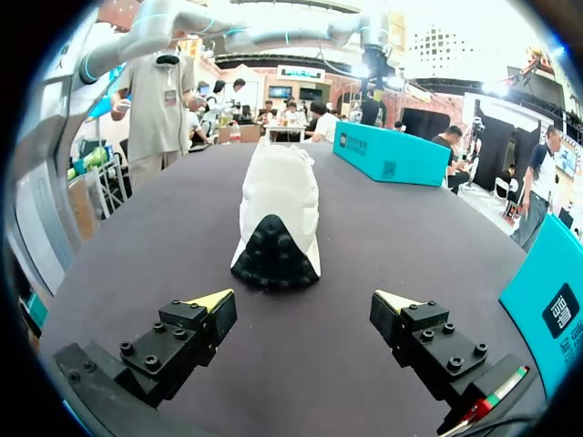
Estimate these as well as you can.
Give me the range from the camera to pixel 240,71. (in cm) Around 464.4 cm.
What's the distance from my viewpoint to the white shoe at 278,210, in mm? Around 139 mm.
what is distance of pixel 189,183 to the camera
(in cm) Around 39.6 cm.
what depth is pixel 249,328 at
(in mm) Around 138 mm.
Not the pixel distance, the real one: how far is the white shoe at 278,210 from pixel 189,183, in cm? Around 37.6 cm.
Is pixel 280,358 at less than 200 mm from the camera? Yes.
